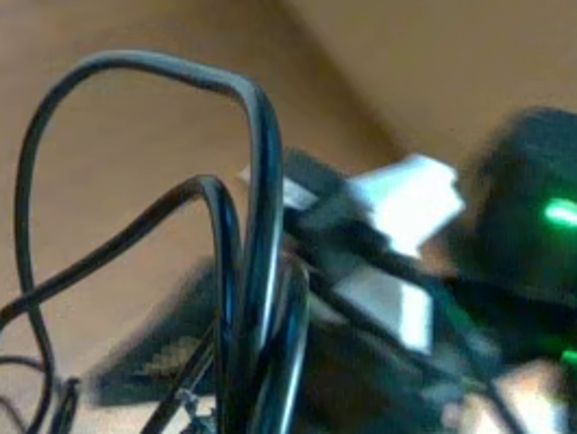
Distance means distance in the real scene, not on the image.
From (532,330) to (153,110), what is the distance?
462 mm

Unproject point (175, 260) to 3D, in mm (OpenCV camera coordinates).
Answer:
(-97, 37, 600)

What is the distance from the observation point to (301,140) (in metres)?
0.83

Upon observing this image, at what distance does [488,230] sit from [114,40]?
50.5 cm

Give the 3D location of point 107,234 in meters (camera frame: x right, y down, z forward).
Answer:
(-0.146, 0.014, 0.563)

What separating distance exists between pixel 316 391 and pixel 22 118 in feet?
1.35

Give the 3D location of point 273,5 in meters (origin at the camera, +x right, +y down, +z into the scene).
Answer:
(-0.022, -0.286, 0.954)

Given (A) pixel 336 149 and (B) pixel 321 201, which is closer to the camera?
(B) pixel 321 201

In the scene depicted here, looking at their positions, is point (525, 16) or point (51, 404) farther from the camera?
point (525, 16)

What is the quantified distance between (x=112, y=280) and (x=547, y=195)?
0.36 m

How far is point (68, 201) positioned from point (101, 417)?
0.564 feet

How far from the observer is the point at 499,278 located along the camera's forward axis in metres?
0.29

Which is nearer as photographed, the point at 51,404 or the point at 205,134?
the point at 51,404

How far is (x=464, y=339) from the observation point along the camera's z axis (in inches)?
10.72

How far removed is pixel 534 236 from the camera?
0.28m

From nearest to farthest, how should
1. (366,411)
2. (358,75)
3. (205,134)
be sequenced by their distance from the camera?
(366,411)
(205,134)
(358,75)

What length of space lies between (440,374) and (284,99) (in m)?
0.64

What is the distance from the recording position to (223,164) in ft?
2.33

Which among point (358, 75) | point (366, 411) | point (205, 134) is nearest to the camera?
point (366, 411)

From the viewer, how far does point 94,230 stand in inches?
21.89

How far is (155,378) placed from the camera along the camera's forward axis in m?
0.30

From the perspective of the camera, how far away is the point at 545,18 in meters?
0.85

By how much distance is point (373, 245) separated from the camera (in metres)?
0.25
